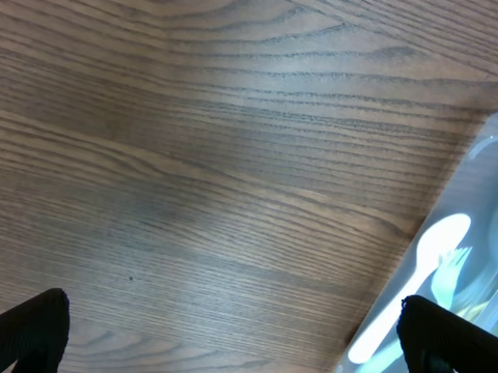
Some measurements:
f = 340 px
How far are the fingers' ends from the white spoon near column 441, row 237? Roughly is fine. Reply in plain English. Something like 241 mm.
